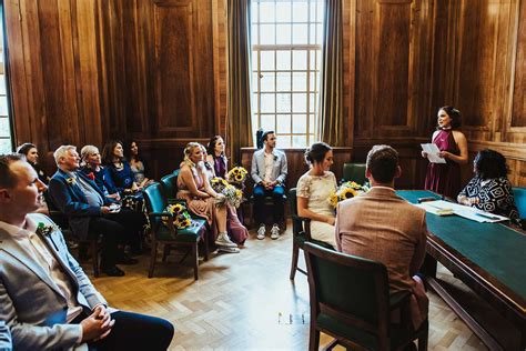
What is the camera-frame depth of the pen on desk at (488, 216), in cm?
289.1
